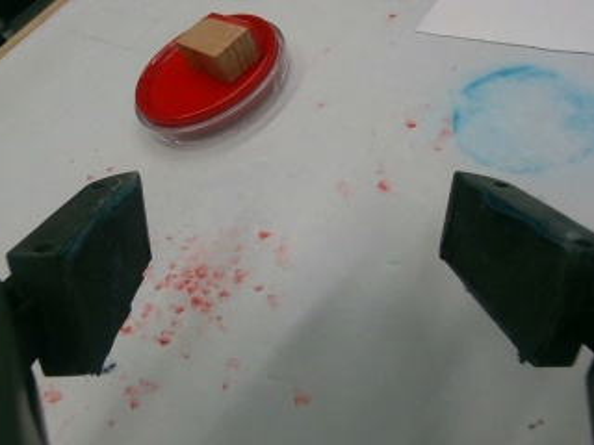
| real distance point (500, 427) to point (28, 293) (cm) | 10.4 |
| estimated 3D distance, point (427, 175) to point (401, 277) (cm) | 3.8 |
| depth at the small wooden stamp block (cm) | 16.8 |
